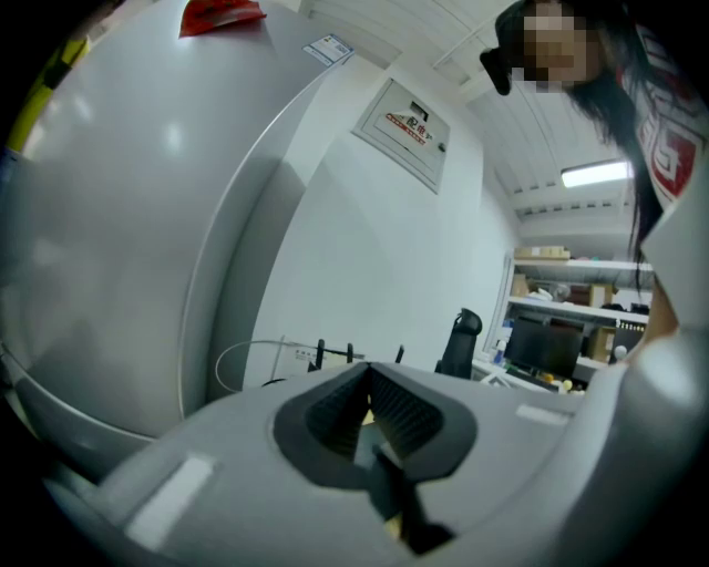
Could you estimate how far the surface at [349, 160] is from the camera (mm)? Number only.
512
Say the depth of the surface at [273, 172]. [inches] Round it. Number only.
22
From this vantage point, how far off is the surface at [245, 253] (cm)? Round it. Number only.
55
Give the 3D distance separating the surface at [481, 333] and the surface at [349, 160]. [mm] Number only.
1518
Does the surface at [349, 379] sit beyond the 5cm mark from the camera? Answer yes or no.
yes
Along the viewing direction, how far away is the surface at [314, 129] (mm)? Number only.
592
